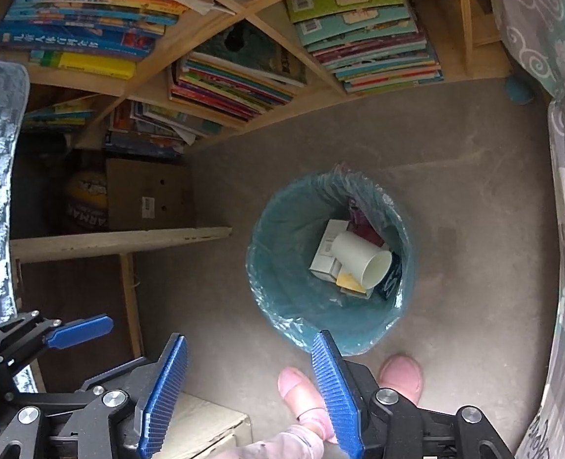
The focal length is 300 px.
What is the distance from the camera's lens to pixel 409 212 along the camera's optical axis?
584 mm

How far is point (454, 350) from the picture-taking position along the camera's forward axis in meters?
0.52

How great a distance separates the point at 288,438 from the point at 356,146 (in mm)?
640

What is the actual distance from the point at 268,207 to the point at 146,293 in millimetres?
837

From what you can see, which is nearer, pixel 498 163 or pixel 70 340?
pixel 70 340

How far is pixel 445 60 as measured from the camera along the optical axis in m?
0.48

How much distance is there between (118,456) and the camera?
50 millimetres

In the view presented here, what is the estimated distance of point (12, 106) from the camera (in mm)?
255

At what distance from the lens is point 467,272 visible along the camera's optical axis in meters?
0.52

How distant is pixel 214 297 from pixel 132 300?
0.42 meters

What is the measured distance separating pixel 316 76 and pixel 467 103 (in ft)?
1.17

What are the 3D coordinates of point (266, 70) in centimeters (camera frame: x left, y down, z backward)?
(2.7, -36.0, -61.4)

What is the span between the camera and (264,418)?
765 mm

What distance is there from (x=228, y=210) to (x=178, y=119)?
288mm

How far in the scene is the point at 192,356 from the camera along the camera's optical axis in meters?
0.92

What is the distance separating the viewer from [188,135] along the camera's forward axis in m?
0.78

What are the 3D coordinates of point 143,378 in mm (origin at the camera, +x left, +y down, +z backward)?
(43, 46, -78)

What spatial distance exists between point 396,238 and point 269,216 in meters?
0.19

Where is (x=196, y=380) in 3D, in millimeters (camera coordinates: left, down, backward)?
(291, 517, -915)

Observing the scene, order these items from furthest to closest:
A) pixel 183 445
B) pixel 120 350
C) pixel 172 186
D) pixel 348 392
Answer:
pixel 120 350
pixel 172 186
pixel 183 445
pixel 348 392

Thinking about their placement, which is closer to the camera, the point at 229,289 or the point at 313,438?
the point at 313,438

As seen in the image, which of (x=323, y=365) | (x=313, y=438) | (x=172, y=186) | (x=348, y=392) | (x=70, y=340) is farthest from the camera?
(x=172, y=186)

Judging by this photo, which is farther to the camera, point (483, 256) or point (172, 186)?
point (172, 186)
